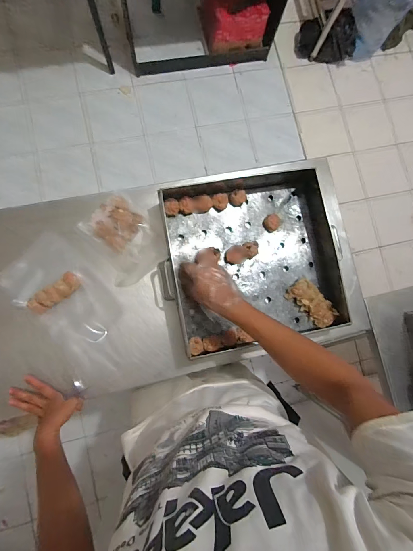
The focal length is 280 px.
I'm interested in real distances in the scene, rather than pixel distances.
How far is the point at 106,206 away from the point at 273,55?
1.625 meters

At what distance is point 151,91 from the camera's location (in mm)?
1612

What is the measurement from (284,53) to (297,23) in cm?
16.8

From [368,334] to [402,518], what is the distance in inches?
25.33

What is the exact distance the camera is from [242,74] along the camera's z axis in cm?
163.4

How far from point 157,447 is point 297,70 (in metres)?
2.252

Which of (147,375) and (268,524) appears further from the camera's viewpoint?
(147,375)

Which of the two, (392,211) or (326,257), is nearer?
(326,257)

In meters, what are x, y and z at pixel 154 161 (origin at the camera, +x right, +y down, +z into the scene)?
(-0.300, -0.659, 1.633)

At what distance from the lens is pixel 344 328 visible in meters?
0.816

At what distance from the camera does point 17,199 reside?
1.445 meters

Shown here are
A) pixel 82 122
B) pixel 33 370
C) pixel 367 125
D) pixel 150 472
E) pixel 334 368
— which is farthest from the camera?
pixel 367 125

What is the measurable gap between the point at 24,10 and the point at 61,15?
23.2 cm

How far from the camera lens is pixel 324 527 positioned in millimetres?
227

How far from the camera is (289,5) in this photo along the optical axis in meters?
1.698

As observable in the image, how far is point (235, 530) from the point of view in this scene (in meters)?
0.244

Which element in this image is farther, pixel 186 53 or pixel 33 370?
pixel 186 53

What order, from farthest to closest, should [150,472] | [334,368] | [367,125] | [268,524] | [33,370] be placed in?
[367,125]
[33,370]
[334,368]
[150,472]
[268,524]

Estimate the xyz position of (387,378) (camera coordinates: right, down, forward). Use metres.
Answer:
(0.495, 0.281, 0.773)

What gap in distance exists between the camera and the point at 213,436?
0.393 meters

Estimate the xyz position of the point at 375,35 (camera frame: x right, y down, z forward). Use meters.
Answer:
(0.982, -1.397, 1.642)

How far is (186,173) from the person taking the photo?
1.627 m

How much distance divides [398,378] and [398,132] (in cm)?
164.2
